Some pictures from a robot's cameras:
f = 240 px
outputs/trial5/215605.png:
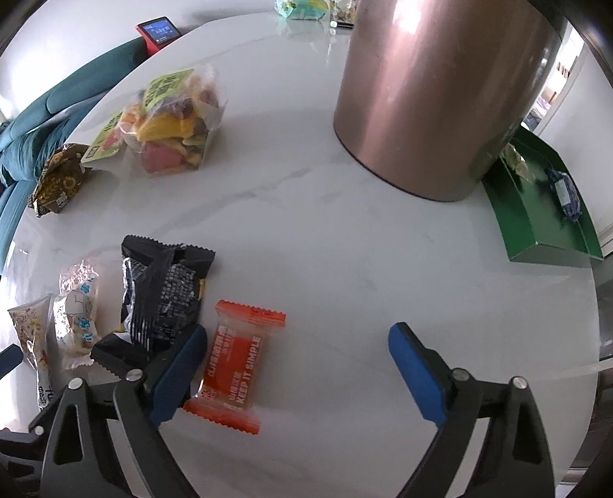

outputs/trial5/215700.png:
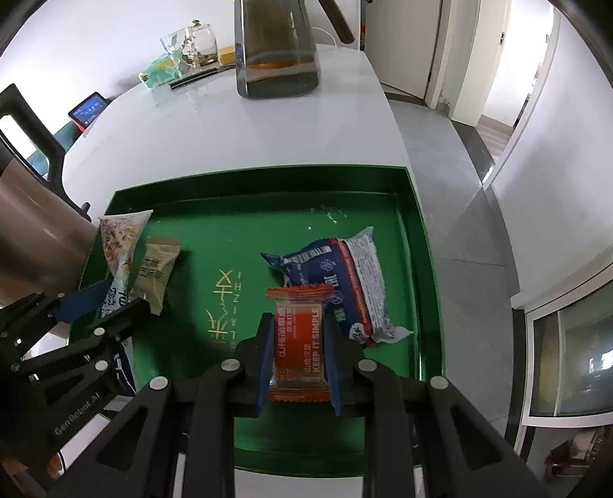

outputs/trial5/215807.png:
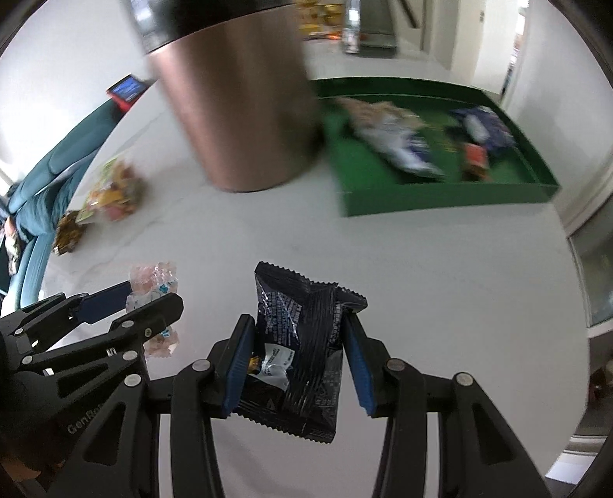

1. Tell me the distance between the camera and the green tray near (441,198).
0.189m
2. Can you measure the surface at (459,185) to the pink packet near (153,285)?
0.257m
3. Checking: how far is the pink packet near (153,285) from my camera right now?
0.139m
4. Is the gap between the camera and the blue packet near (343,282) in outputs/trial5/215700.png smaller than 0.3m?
yes
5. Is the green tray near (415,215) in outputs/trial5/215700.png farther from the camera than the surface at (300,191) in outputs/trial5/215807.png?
no
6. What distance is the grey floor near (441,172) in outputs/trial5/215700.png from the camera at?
1.251m
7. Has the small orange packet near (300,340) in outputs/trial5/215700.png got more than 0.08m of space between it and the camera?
yes
